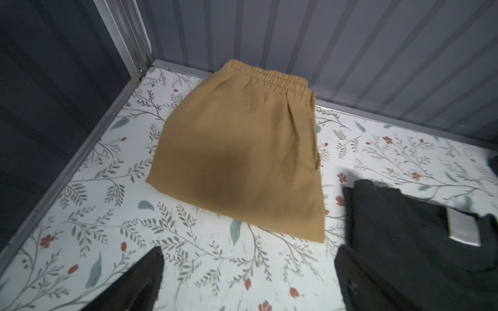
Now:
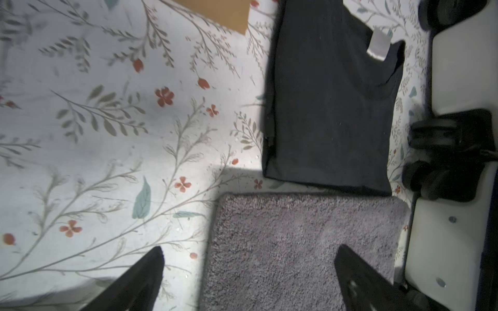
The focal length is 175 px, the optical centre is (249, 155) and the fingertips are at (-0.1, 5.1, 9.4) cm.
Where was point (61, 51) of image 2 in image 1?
[205, 281]
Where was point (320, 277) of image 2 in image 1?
out of view
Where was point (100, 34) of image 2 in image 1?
[227, 264]
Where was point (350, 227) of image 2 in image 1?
out of view
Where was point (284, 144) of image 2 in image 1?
out of view
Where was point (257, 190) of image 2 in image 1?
out of view
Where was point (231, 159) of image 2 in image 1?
out of view
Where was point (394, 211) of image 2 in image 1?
out of view
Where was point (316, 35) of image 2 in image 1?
[390, 236]
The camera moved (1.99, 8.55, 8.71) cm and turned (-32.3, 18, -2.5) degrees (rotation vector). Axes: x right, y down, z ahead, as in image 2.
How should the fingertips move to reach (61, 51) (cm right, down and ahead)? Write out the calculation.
In image 1: (205, 281)
Lens distortion: small, but non-square pixels can throw off triangulation
Depth: about 13.3 cm
Right of the camera: about -14.3 cm
Down from the camera: about -7.5 cm
Offset = (right, down, depth) - fingertips = (-14.3, -7.5, 13.3) - (-0.1, 5.1, 9.4) = (-14.2, -12.6, 3.9) cm
Between the fingers? no
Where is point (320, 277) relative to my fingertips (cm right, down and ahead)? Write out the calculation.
In image 1: out of view, so can't triangulate
Depth: about 20.8 cm
Right of the camera: about 8.5 cm
Down from the camera: about 13.6 cm
Offset = (right, down, depth) - fingertips = (8.5, 13.6, 20.8) - (-0.1, 5.1, 9.4) = (8.6, 8.5, 11.4) cm
Between the fingers? no
